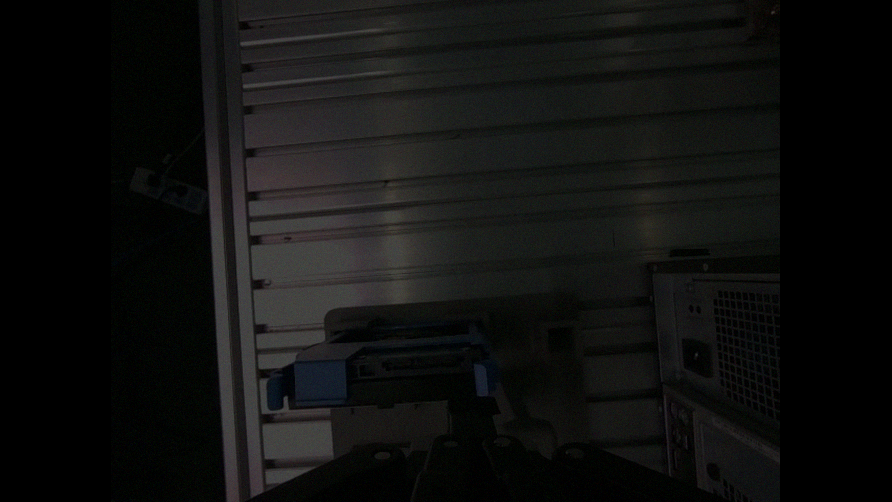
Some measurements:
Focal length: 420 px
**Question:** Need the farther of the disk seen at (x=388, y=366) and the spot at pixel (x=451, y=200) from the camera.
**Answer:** That would be the spot at pixel (x=451, y=200).

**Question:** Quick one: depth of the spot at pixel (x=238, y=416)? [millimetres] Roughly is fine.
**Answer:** It's about 368 millimetres away.

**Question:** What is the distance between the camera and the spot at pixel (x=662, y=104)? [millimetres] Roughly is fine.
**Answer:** It's 364 millimetres away.

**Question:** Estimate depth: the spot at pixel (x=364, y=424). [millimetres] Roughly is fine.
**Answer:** Its depth is about 352 millimetres.

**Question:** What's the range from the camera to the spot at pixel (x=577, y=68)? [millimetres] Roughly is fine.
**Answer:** Depth: 369 millimetres.

